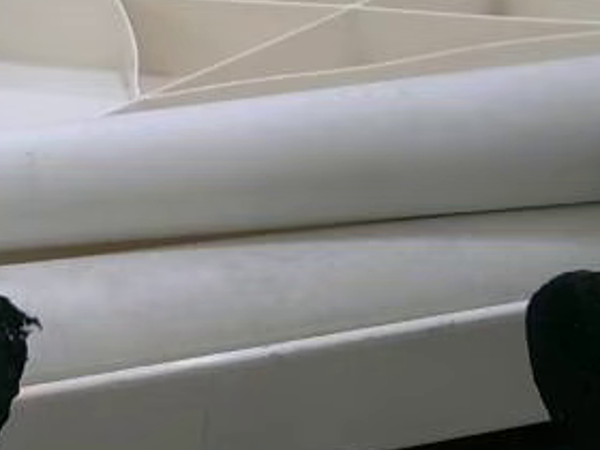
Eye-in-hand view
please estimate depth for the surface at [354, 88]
~17.6 centimetres
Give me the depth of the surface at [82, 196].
~16.5 centimetres
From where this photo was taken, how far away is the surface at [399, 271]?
~17.4 centimetres
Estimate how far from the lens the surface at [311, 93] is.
~17.6 centimetres
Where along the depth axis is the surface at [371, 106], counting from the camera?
~17.2 centimetres
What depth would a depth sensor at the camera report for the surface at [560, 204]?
~18.1 centimetres
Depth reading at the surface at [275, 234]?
~17.8 centimetres
